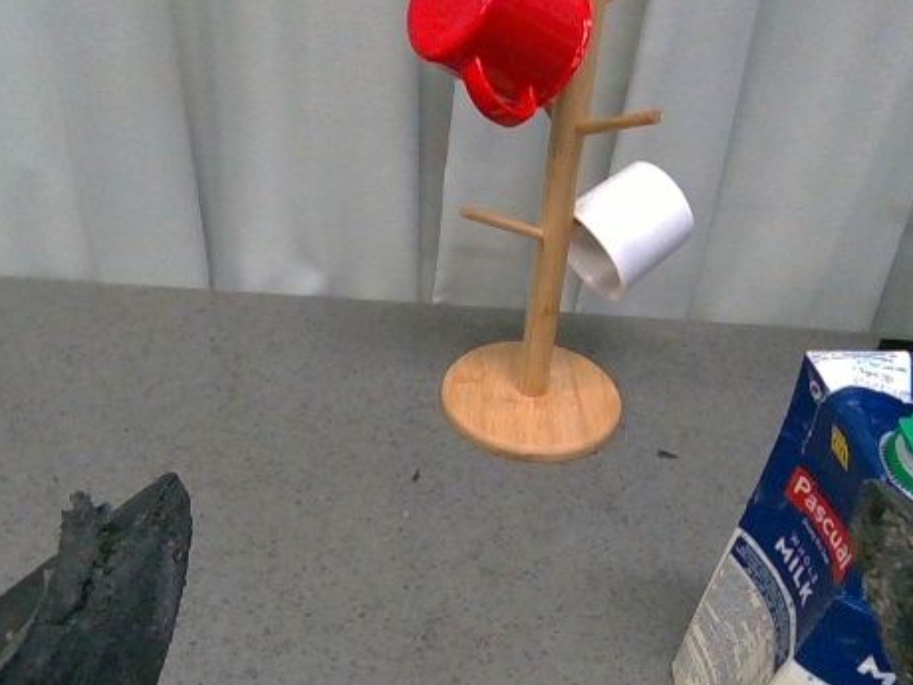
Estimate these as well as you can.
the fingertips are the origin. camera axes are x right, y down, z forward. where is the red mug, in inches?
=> [0.8, -7.1, 10.8]
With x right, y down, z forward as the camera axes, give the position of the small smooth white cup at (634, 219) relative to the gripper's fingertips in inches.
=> [4.3, -4.2, 15.5]
